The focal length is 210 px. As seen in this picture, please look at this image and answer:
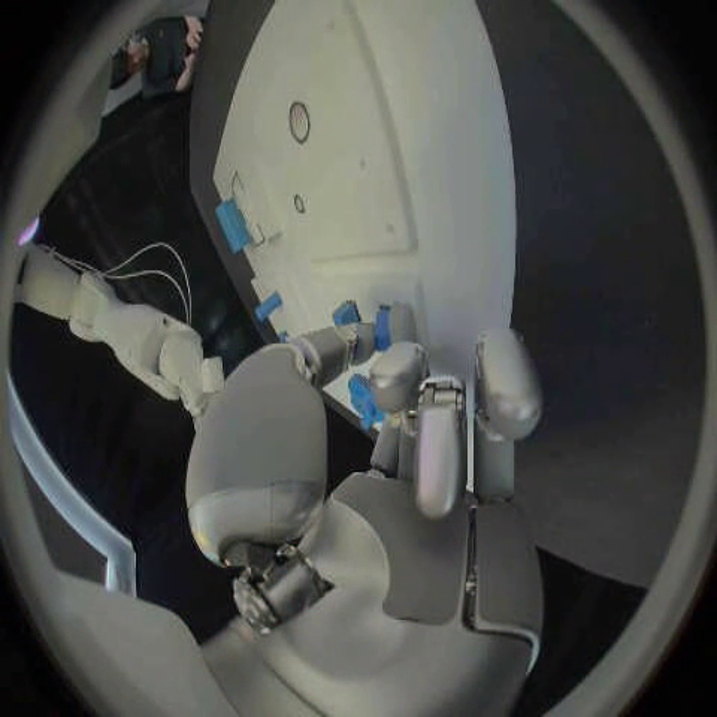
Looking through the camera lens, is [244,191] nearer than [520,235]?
No

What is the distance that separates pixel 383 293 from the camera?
0.14 meters

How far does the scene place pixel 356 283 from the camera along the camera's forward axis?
5.96 inches

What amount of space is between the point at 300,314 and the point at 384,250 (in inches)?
6.85

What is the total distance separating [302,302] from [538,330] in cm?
23.0

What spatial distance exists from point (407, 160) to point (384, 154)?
0.01 metres

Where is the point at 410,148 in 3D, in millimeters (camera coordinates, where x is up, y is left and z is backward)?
(80, -23, -75)

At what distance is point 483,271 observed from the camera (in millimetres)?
85

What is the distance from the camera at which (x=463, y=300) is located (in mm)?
101

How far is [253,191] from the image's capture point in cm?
15.8

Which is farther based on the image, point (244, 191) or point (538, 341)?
point (244, 191)

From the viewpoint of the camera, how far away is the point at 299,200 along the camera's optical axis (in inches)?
5.28

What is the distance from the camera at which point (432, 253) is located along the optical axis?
0.10 metres

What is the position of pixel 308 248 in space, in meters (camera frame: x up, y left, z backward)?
(0.077, 0.047, -0.163)

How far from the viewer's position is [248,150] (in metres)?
0.14

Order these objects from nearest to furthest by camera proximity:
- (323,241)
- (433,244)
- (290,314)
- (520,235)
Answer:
(520,235)
(433,244)
(323,241)
(290,314)

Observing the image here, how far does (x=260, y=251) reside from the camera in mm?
256

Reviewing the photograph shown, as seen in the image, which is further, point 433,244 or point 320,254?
point 320,254

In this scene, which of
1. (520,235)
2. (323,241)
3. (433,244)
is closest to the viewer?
(520,235)

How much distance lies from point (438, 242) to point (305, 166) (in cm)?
9.8

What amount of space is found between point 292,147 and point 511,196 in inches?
5.44

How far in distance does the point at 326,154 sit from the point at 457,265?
0.09 meters

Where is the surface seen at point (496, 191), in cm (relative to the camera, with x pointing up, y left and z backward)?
(5.6, -5.7, -6.3)
